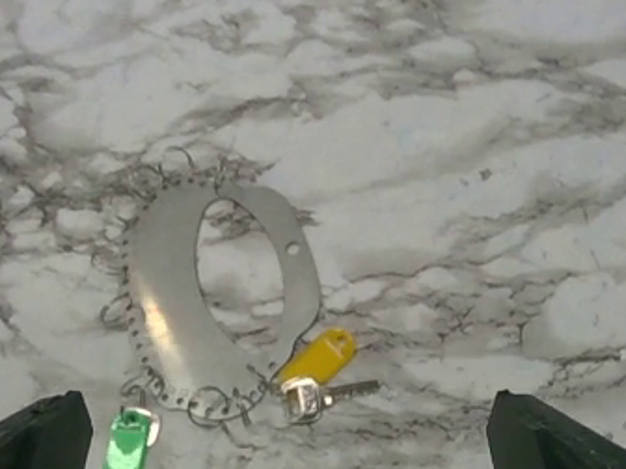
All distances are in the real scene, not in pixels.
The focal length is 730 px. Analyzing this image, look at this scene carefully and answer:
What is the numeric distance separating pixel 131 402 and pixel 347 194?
180 mm

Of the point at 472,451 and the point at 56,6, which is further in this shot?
the point at 56,6

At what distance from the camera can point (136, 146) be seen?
51.8 centimetres

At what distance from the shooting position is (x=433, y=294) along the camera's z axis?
0.41 m

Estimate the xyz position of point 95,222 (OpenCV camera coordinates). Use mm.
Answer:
(-144, -7, 490)

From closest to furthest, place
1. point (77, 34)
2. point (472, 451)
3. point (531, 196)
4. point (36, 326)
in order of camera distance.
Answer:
point (472, 451), point (531, 196), point (36, 326), point (77, 34)

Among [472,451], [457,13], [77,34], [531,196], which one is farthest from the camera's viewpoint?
[77,34]

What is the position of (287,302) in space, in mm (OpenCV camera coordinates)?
(-15, 40, 425)

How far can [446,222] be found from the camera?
42.8 centimetres

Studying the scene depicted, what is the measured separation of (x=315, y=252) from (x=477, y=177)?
0.11 meters

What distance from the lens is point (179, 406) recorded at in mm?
406

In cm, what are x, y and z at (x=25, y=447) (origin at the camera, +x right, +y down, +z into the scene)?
(-4.7, 3.5, 11.6)

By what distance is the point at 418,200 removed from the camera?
0.44 meters

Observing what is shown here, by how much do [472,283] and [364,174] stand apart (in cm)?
10.2

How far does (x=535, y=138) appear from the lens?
1.458 feet

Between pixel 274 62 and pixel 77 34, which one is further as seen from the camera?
pixel 77 34

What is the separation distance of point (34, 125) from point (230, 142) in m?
0.16

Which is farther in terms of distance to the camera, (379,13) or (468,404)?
(379,13)

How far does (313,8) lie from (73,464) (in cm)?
46.0

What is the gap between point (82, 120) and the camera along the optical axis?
0.54m

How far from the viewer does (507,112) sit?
45.9 centimetres

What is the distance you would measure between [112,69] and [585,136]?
342 millimetres

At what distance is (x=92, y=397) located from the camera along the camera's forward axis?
422 mm
